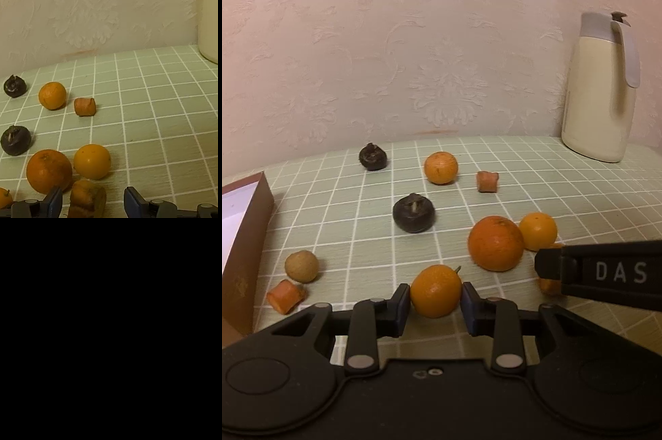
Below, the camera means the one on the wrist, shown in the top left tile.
> Which of the two, the smaller yellow-orange fruit located at [92, 161] or the carrot chunk located at [87, 205], is further from the camera?
The smaller yellow-orange fruit
> Could you estimate how far the point at [63, 90] is from the camera?
30.1 cm
> Which has the lower depth value, the point at [167, 207] or the point at [213, 203]?
The point at [167, 207]
> I'd like the distance from the camera to the point at [39, 135].
27.0 cm
> Give me the direct distance from the smaller yellow-orange fruit located at [92, 161] to the carrot chunk located at [87, 205].
4.7 cm
